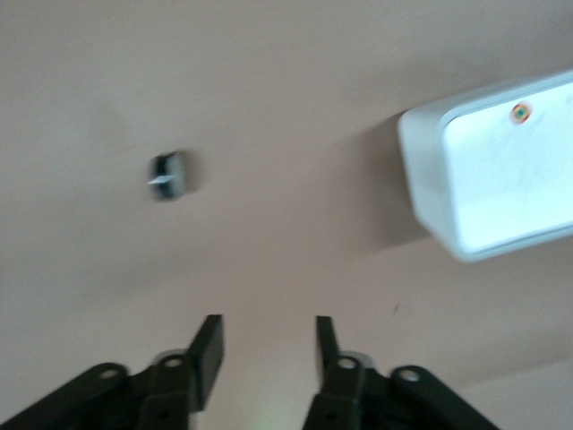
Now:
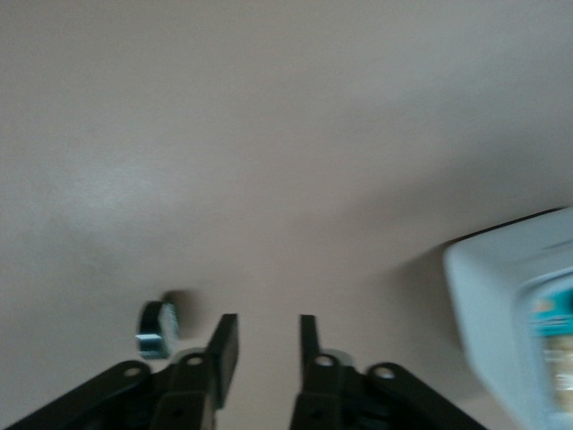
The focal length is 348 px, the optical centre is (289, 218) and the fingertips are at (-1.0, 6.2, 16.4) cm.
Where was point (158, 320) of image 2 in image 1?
[169, 167]
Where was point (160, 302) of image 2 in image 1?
[170, 155]
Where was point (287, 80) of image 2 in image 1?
out of view
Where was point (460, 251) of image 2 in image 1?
[410, 114]
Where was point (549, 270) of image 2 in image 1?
[459, 104]
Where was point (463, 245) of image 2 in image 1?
[412, 110]
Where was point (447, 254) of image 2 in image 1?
[400, 121]
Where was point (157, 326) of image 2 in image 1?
[169, 171]
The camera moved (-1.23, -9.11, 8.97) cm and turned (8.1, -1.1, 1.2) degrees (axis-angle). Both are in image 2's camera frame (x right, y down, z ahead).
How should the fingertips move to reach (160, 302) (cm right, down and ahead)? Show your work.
Match in image 1: (170, 155)
Lens distortion: small
With the camera's turn undone = (170, 155) rotated by (-8.1, 1.1, -1.2) degrees = (178, 207)
Parallax in y = 207 − 302 = -95 px
Pixels from centre = 207 − 218 = -11 px
Depth = (focal length × move down − pixels from centre × move ahead) ÷ parallax = (348 × (-9.11) − (-11) × 8.97) ÷ (-95) = (-3170.28 − (-98.67)) ÷ (-95) = -3071.61 ÷ (-95) = 32.3 cm
Right of the camera = (x − centre x) × depth ÷ focal length = (160 − 289) × 32.3 ÷ 348 = -12.0 cm
Down from the camera = (y − centre y) × depth ÷ focal length = (302 − 218) × 32.3 ÷ 348 = 7.8 cm
From the fingertips = (right, down, depth) − fingertips = (-12.0, 7.8, 32.3) − (-1.0, 6.2, 16.4) = (-11.0, 1.6, 15.9) cm
Between the fingers? no
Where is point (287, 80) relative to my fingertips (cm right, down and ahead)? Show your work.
Match in image 1: out of view, so can't triangulate
Estimated depth ≈ 30.0 cm
Right of the camera = (x − centre x) × depth ÷ focal length = (287 − 289) × 30.0 ÷ 348 = -0.2 cm
Down from the camera = (y − centre y) × depth ÷ focal length = (80 − 218) × 30.0 ÷ 348 = -11.9 cm
From the fingertips = (right, down, depth) − fingertips = (-0.2, -11.9, 30.0) − (-1.0, 6.2, 16.4) = (0.8, -18.1, 13.6) cm
Between the fingers? no
